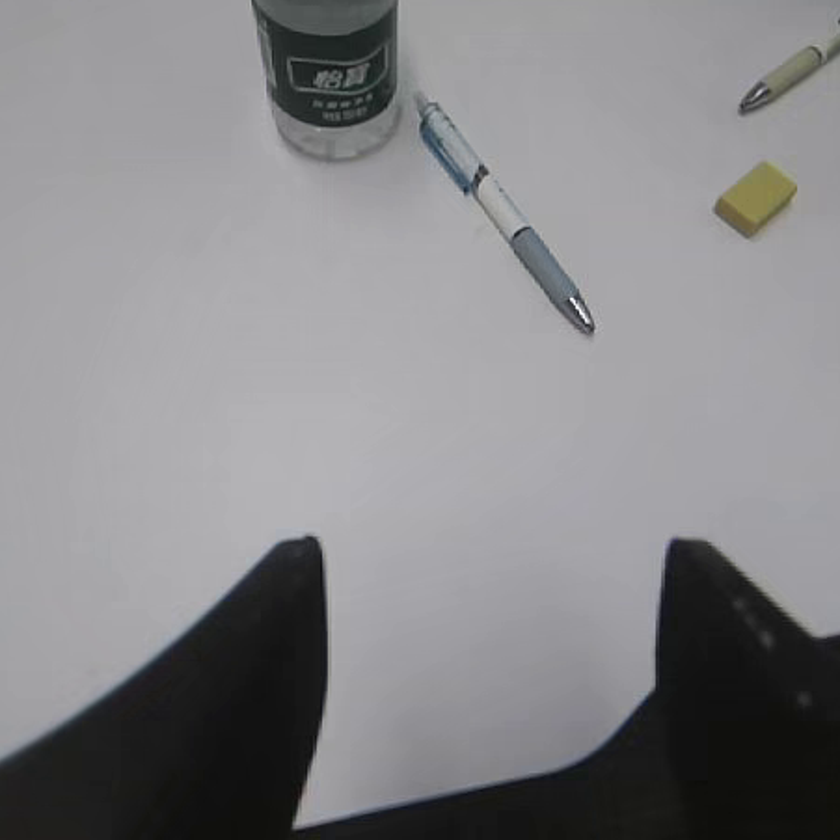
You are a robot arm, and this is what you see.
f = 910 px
Measuring sideways from the yellow eraser, which edge of the frame, left or right, could a ruler reach in the shortest distance? Format: JSON

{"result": "right"}

Which direction should a lid resting on the bottle at (326, 0) be shifted in the image to cover the yellow eraser instead, left or right? Format: JSON

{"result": "right"}

If the wrist camera were remounted upside down, on which side of the bottle at (326, 0) would the gripper show up in its photos, left or right? Format: JSON

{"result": "left"}

